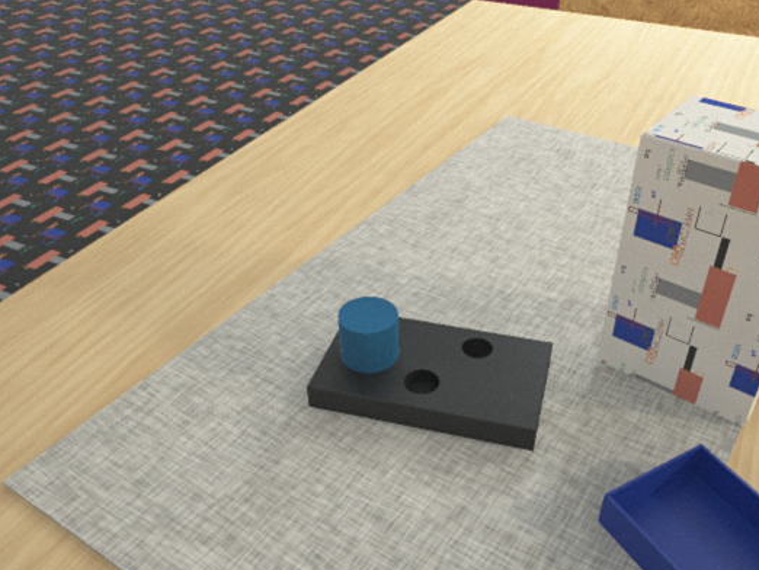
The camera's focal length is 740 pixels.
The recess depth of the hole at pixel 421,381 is 0.7 centimeters.
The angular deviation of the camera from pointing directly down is 54°.
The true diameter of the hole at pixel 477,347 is 1.6 centimeters.
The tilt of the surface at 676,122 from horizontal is 0°.
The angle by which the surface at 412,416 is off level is 90°.
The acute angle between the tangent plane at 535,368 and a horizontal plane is 0°.
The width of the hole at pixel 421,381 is 1.7 centimeters.
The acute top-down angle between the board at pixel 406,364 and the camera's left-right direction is 17°.
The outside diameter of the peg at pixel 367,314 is 2.9 centimeters.
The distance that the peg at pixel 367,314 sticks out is 2.5 centimeters.
